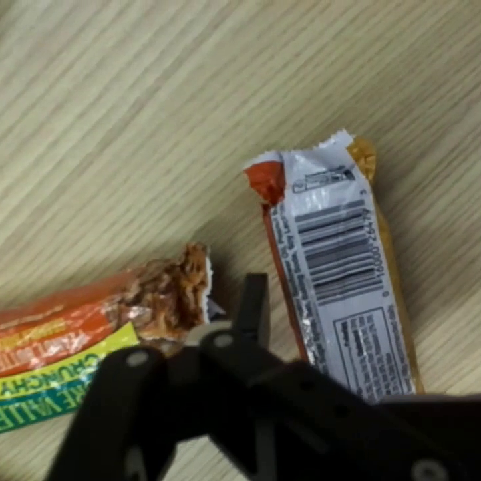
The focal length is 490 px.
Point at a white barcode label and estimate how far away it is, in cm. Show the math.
Location: (323, 218)
Endpoints: (287, 285), (385, 260)
Apparent span = √((385 - 287)² + (285 - 260)²) = 101 px
Physical span ≈ 3.4 cm
Depth = focal length × physical span / apparent span = 490 × 3.4 / 101 = 16.5 cm
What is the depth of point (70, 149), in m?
0.180
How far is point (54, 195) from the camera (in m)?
0.183
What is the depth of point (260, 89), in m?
0.178
